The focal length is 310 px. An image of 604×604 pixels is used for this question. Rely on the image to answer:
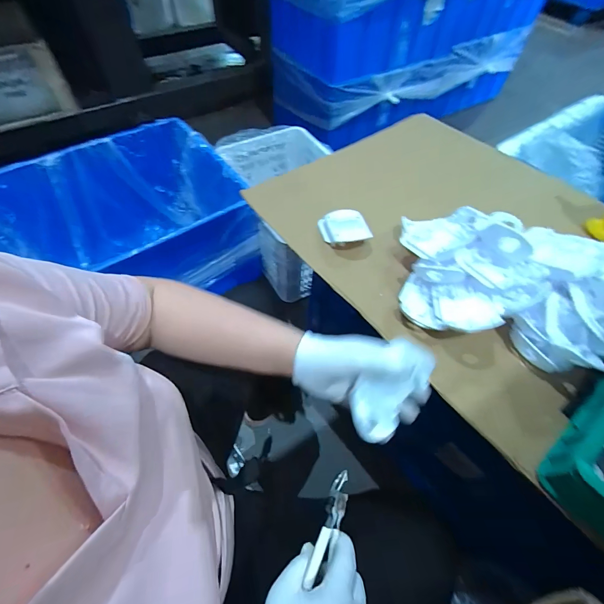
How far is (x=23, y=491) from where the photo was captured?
0.171 metres

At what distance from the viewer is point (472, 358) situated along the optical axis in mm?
467

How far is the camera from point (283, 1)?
1.231 m

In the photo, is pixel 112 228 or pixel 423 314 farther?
pixel 112 228

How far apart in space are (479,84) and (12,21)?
215.4 cm

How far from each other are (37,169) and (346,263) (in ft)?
3.284

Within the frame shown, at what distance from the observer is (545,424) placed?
415 millimetres

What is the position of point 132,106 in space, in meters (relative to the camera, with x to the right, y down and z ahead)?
(-0.873, -1.007, 1.595)

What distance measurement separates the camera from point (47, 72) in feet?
4.007

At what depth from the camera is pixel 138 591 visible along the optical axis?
18.6cm

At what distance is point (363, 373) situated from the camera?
33.9cm

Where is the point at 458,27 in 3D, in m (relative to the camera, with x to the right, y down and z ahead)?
(0.735, -1.289, 1.456)

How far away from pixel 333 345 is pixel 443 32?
5.781 ft

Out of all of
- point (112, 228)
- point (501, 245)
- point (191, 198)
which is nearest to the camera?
point (501, 245)

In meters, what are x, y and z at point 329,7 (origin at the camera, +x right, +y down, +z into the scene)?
(0.097, -1.055, 1.110)

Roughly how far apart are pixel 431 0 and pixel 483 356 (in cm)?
140.5

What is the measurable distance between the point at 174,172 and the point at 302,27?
0.799 meters

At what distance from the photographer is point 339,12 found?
1.109 metres

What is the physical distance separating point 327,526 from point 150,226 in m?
1.208

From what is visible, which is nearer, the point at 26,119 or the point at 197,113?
the point at 26,119

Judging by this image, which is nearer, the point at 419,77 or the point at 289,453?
the point at 289,453

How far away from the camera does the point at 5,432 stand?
0.566 ft

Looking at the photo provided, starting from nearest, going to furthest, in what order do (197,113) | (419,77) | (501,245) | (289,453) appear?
1. (501,245)
2. (289,453)
3. (419,77)
4. (197,113)
